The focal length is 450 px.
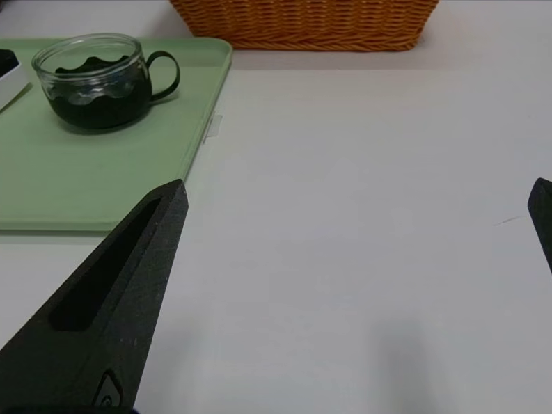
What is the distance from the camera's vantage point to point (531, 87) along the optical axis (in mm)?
383

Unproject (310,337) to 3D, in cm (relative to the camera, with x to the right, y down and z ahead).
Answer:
(1.7, 6.2, 21.4)

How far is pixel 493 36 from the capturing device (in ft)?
1.535

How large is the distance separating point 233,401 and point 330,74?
12.32 inches

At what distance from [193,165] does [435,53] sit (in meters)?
0.277

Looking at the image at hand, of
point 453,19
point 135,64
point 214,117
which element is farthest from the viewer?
point 453,19

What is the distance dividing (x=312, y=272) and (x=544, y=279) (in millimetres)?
124

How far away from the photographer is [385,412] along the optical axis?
7.23 inches

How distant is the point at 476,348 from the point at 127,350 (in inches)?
6.80

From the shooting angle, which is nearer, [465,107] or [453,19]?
[465,107]

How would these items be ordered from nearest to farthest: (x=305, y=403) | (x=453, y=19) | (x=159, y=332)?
(x=305, y=403), (x=159, y=332), (x=453, y=19)

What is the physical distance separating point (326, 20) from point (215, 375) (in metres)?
0.346

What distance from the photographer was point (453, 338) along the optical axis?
0.679 feet

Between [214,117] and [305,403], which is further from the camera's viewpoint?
[214,117]

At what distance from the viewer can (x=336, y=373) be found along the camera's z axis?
19.9cm

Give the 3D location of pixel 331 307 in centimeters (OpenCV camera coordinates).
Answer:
(2.8, 5.1, 22.6)

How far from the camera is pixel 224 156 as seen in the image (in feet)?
1.089

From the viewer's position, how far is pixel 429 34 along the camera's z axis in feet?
1.571

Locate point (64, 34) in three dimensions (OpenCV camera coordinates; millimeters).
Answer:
(-235, -193, 529)

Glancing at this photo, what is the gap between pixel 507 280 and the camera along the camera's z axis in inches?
9.00

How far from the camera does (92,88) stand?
13.07 inches

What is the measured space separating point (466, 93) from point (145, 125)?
26.9cm

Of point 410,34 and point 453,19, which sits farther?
point 453,19
